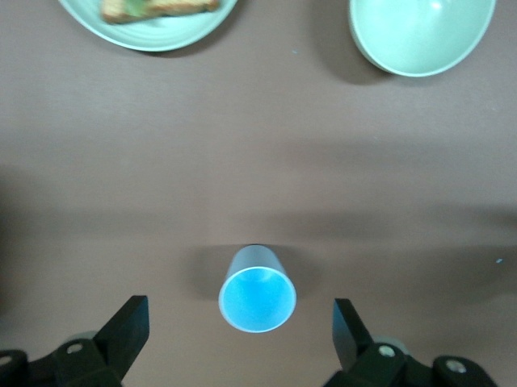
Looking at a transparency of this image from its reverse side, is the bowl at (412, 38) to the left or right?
Left.

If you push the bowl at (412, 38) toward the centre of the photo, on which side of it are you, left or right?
Right.

